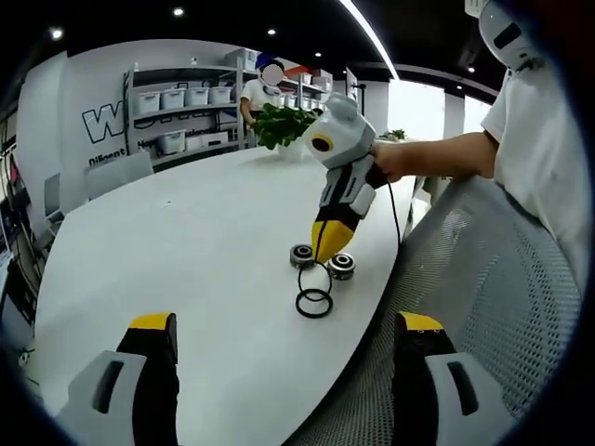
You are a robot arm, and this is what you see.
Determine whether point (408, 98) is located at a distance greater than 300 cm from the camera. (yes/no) yes
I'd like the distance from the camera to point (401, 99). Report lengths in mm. 4045 mm
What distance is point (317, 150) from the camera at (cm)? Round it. 23 cm
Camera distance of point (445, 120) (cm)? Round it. 356 cm
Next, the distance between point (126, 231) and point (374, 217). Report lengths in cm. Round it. 62 cm
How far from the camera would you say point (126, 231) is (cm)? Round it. 37 cm
